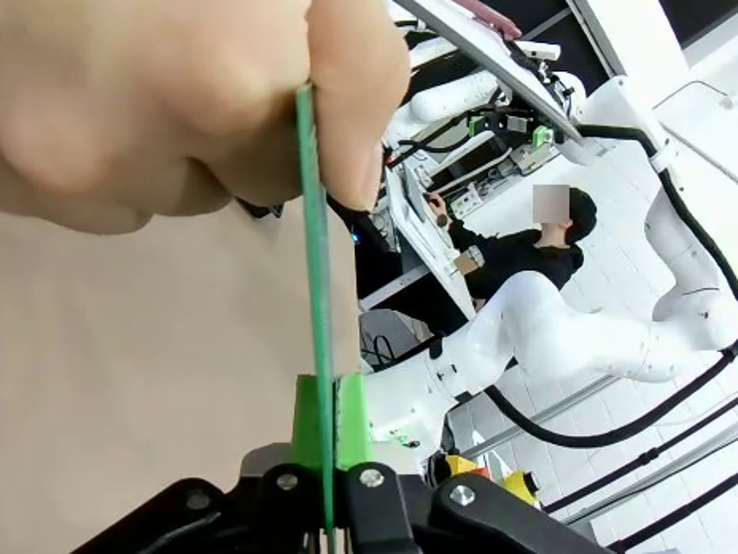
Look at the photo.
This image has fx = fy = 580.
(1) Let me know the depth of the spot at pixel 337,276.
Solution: It's roughly 33.0 inches from the lens.
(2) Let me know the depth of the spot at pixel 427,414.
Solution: It's roughly 38.0 inches from the lens.
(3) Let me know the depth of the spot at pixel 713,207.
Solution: It's roughly 127.8 inches from the lens.
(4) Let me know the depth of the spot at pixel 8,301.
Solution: It's roughly 12.2 inches from the lens.
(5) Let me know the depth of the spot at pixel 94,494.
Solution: It's roughly 11.5 inches from the lens.
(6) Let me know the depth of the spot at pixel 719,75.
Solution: It's roughly 156.1 inches from the lens.
